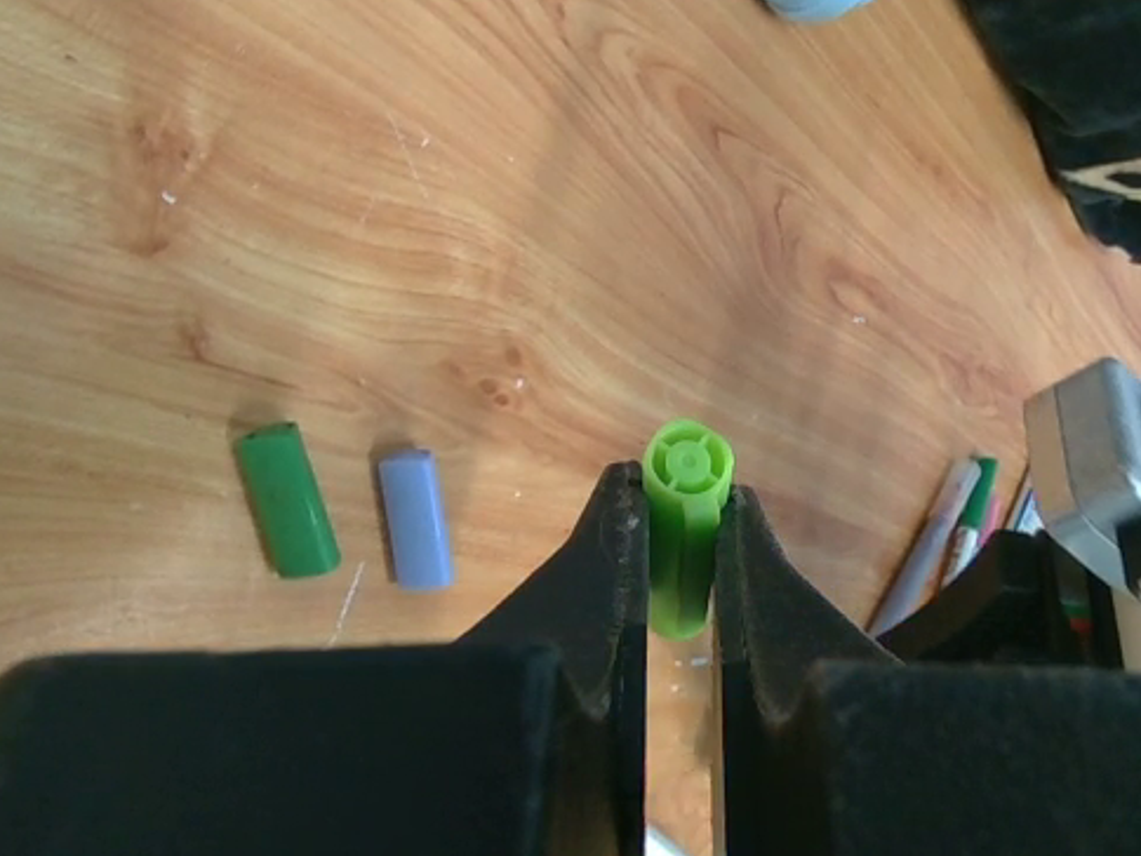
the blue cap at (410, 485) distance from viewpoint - 20 centimeters
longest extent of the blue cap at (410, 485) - 3 centimeters
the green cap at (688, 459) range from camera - 13 centimeters
